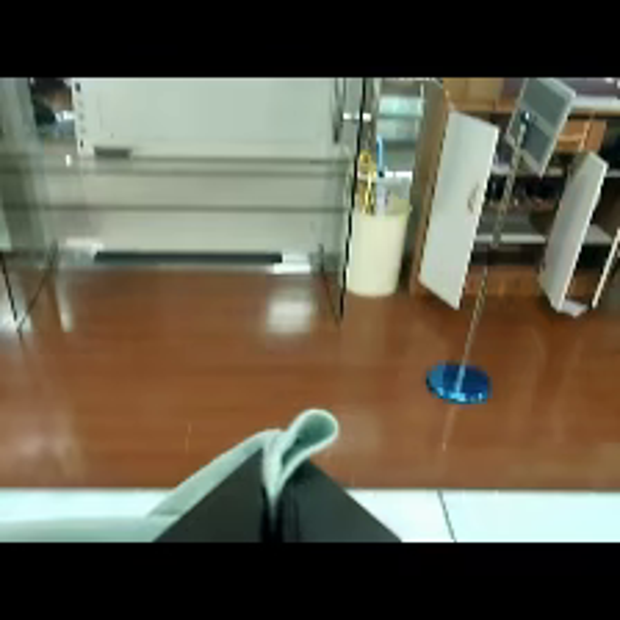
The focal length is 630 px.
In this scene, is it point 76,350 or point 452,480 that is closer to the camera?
point 452,480

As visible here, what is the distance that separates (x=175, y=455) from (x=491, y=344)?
1178 mm

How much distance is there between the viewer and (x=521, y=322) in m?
2.332

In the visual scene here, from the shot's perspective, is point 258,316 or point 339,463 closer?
point 339,463

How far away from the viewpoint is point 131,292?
2.384m

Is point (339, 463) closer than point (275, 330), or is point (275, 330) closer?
point (339, 463)

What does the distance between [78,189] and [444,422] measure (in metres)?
1.669

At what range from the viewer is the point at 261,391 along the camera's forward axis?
6.274 ft

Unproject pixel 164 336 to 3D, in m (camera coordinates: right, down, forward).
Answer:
(-0.354, -0.034, 2.146)

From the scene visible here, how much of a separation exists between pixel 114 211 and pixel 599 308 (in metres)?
1.947

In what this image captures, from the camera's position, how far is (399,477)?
161.3 centimetres

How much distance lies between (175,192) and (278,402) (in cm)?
110.2

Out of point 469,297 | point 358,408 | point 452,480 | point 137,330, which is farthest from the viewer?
point 469,297

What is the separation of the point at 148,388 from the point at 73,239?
3.425ft

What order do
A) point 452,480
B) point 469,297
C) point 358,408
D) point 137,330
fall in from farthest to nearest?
point 469,297
point 137,330
point 358,408
point 452,480

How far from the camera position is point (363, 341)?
2.169m

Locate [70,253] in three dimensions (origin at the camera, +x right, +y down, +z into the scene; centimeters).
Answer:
(-83.1, -39.0, 265.6)

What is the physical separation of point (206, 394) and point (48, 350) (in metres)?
0.556

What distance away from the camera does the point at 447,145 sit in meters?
2.096

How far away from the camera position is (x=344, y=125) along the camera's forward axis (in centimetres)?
229.2

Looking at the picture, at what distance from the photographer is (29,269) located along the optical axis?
244.0 cm

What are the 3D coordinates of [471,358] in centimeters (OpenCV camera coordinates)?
(67.3, 4.0, 210.7)

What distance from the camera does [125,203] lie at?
100.89 inches
